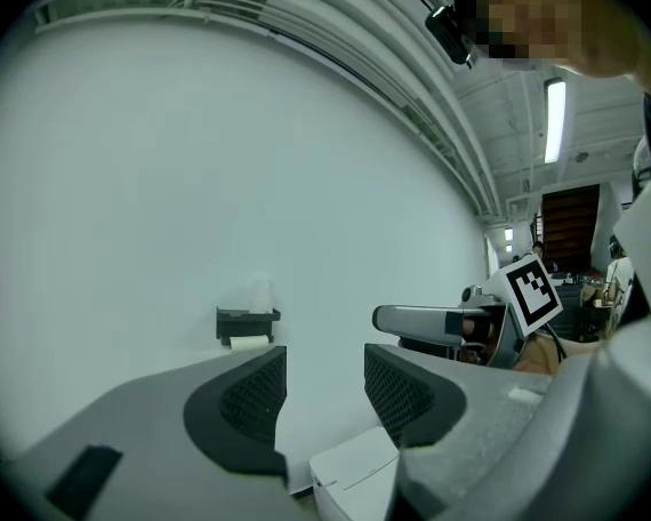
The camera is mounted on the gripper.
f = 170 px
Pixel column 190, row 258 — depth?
0.435m
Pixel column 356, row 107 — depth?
0.960m
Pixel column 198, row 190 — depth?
0.454m
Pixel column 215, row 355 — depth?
0.441m
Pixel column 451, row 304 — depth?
1.512m
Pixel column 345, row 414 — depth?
0.676m
